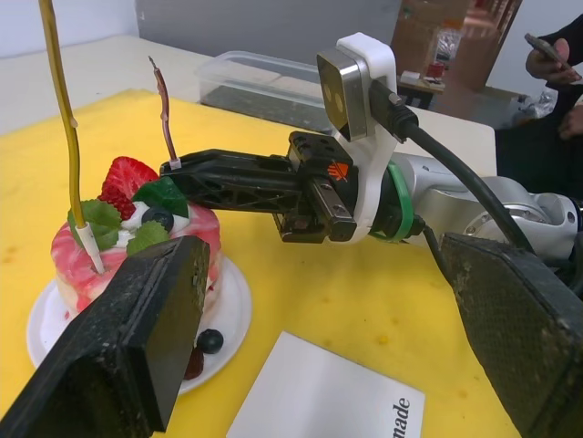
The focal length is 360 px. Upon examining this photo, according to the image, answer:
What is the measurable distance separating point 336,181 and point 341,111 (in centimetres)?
3.7

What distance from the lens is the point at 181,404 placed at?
17.9 centimetres

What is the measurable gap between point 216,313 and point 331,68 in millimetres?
144

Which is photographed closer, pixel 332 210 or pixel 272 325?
pixel 332 210

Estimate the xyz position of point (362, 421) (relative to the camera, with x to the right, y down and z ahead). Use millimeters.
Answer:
(34, 100, 177)

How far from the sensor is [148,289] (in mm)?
66

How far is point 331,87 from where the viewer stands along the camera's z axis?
173 millimetres

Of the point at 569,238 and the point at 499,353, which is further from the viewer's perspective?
the point at 569,238

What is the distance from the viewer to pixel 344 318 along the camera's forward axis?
0.769 feet

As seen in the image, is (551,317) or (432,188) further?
(432,188)

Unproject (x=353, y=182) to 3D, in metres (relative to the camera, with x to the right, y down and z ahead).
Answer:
(0.033, -0.020, 0.197)

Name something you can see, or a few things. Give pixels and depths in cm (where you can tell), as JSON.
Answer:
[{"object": "white plate", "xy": [228, 305], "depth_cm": 21.5}, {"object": "gold candle", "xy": [72, 150]}, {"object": "strawberry", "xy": [122, 178], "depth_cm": 17.3}, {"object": "dark berry", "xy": [210, 340], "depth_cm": 19.0}]

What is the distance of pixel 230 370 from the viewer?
0.197 metres

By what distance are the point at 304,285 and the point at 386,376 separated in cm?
7.9

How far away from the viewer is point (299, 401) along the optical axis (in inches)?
7.07

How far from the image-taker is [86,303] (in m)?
0.152

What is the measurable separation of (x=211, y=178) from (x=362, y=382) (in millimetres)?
134

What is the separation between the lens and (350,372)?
196 millimetres
